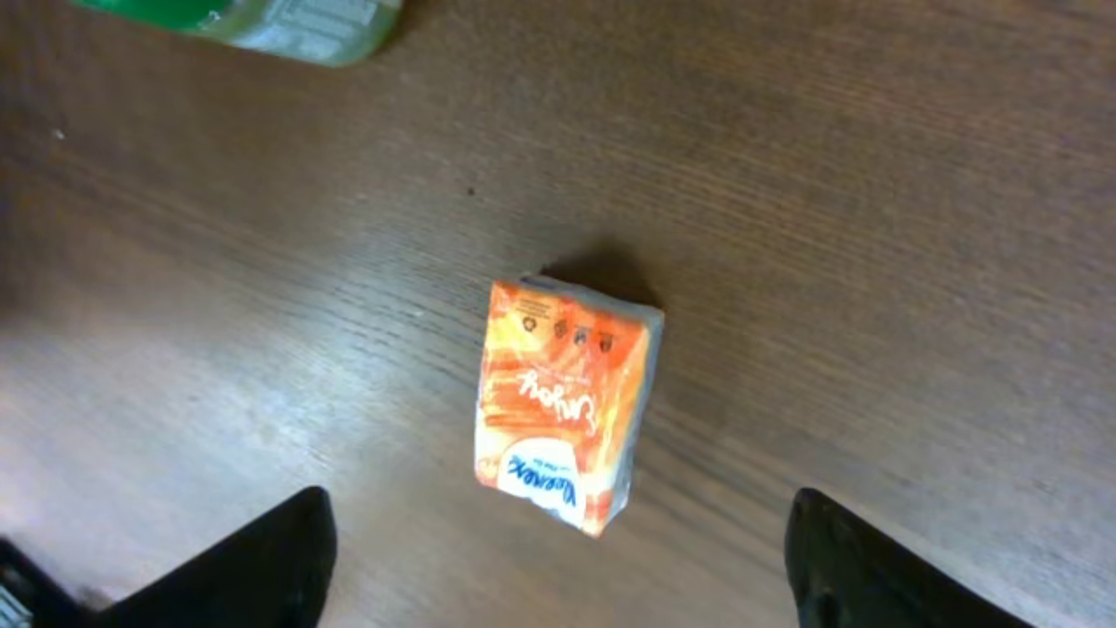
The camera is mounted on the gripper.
[request] If you widened the canvas to add room next to the round green-lidded jar on the side away from the orange packet at 571,339, which edge would you extend, left or right?
[reply] left
[request] Suppose the round green-lidded jar is dragged straight away from the orange packet at 571,339. Which way does it move in the camera's view, right or left?
[reply] left
